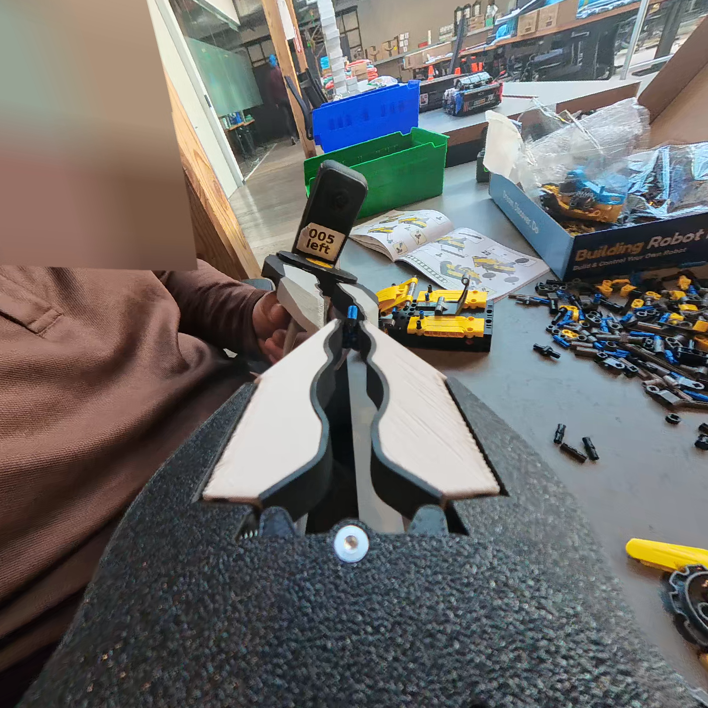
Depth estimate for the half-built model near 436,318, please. About 308 millimetres
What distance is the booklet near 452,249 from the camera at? About 444 millimetres
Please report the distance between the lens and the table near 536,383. About 264 millimetres
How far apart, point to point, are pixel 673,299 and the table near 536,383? About 171 millimetres
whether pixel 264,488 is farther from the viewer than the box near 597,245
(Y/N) N
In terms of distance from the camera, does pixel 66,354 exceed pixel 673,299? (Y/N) N
